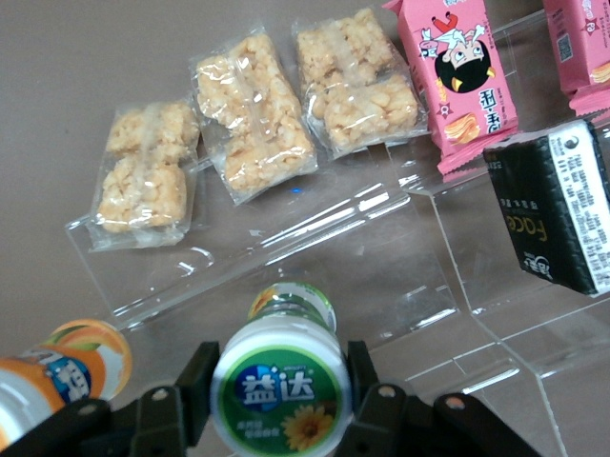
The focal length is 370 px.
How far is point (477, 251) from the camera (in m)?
0.298
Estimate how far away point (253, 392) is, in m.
0.134
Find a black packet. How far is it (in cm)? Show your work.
Position in the image: (547, 173)
Edges: (535, 132), (586, 294)
Apparent span = √((586 − 535)² + (294 − 132)²) = 170 px
Physical span ≈ 7.5 cm
Distance = focal length × physical span / apparent span = 370 × 7.5 / 170 = 16.3 cm
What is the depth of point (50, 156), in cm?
29.8
